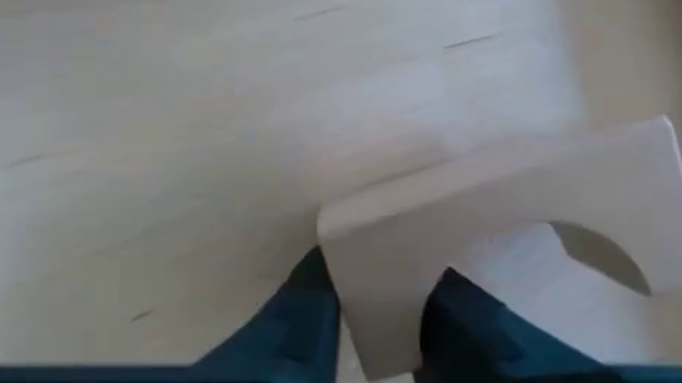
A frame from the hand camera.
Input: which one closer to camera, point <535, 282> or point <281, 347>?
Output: Point <281, 347>, by the look of it.
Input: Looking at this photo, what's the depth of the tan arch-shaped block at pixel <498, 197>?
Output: Approximately 3.2 in.
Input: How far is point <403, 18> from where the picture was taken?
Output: Somewhere near 4.1 in.
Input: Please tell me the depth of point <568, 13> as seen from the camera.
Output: That's 4.4 in.
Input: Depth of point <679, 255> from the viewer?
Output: It's 3.4 in away.
